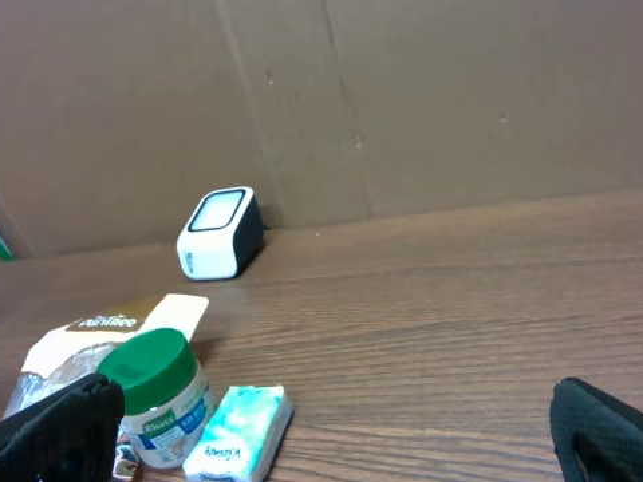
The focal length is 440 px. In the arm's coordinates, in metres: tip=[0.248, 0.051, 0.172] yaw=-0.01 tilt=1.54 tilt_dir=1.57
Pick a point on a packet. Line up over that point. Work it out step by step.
Packet: pixel (67, 355)
Where the gripper would land: below the image
Offset right in the image ≈ -0.269 m
Offset up in the image ≈ 0.211 m
Image right, in the arm's axes = (cos(yaw), sin(yaw)) = (cos(-0.01), sin(-0.01)) = (1.000, -0.010)
Image up, in the arm's axes = (-sin(yaw), cos(yaw)) = (0.010, 1.000)
Move = offset right × image right + offset up × image up = -0.269 × (1.000, -0.010) + 0.211 × (0.010, 1.000) = (-0.267, 0.214) m
Goal = tip + move = (0.248, 0.051) + (-0.267, 0.214) = (-0.019, 0.265) m
Length of the move = √((-0.267)² + 0.214²) = 0.342 m
Already lined up (within 0.02 m)? 0.342 ≥ 0.02, so no
